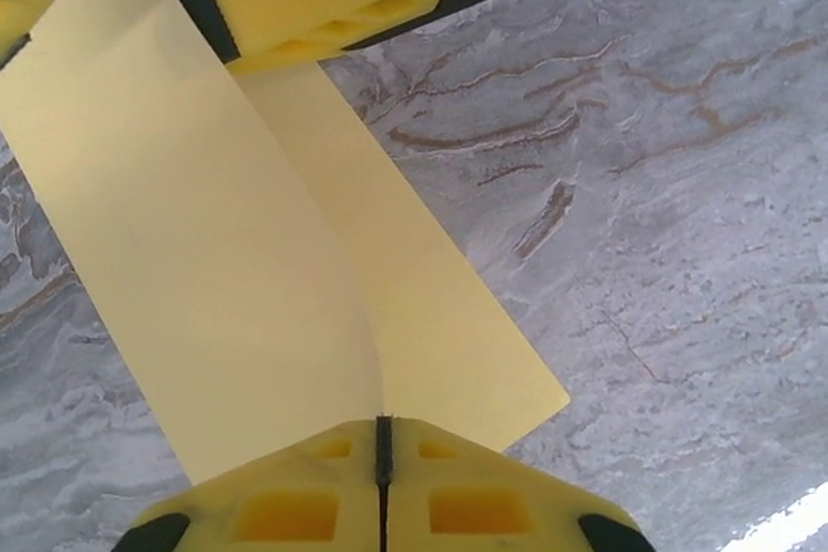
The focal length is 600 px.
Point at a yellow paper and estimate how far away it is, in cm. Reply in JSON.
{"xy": [212, 267], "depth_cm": 17.3}
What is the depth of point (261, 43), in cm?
11.1
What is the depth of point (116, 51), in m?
0.192
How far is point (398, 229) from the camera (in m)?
0.167
